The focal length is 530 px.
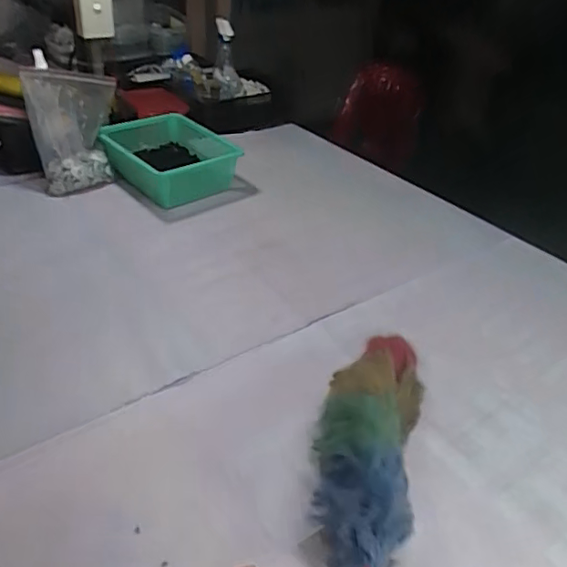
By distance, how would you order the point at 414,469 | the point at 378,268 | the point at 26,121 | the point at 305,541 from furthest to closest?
the point at 26,121 → the point at 378,268 → the point at 414,469 → the point at 305,541

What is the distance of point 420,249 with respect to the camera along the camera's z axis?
1058 mm

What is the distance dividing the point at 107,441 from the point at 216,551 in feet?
0.68

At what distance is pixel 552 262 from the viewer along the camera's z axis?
3.481 feet

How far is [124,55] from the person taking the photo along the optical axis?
1559mm

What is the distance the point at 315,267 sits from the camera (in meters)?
1.02

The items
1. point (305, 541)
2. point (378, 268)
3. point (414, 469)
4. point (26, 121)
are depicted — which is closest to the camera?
point (305, 541)

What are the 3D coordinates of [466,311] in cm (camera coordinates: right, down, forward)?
(32.9, 5.0, 96.1)

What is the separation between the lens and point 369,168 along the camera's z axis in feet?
4.39

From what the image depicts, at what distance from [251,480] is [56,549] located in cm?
22.9

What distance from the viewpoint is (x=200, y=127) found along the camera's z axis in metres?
1.22

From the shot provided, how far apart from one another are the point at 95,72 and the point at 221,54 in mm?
437

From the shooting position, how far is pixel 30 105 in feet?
3.55

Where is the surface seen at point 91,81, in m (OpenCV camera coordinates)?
(-0.393, -0.414, 1.093)

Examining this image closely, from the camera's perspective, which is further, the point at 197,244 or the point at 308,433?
the point at 197,244

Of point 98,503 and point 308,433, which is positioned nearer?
point 98,503

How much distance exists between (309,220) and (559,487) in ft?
2.43

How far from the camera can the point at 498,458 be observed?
2.322 ft

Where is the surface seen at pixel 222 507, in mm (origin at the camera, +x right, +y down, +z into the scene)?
(-73, 268, 640)

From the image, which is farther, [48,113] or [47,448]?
[48,113]

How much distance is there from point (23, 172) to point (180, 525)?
3.101 ft

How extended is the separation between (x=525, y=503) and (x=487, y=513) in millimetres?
55

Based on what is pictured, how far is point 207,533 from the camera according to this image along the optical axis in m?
0.61
